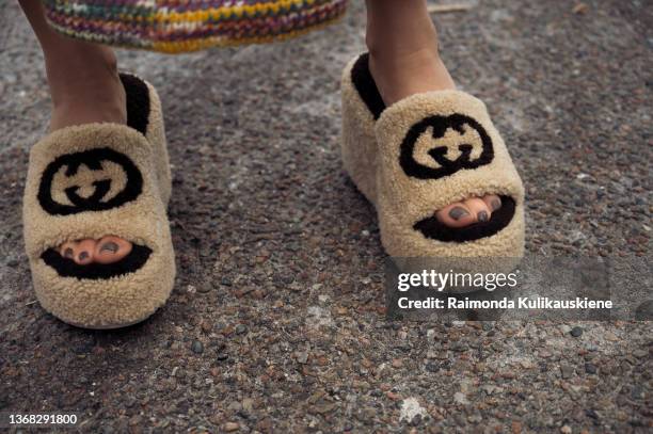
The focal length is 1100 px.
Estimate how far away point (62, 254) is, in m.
0.83
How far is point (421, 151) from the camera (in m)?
0.86
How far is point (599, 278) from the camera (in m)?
0.88
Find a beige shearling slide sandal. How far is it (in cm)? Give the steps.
Position in the image: (98, 209)
Endpoints: (90, 326), (122, 75)
Size in pixels = √((122 - 90)² + (326 - 75)²) = 253 px
Real size ≈ 19.5 cm
Distance = focal length × real size / size in pixels = 1100 × 19.5 / 253 = 84.8 cm
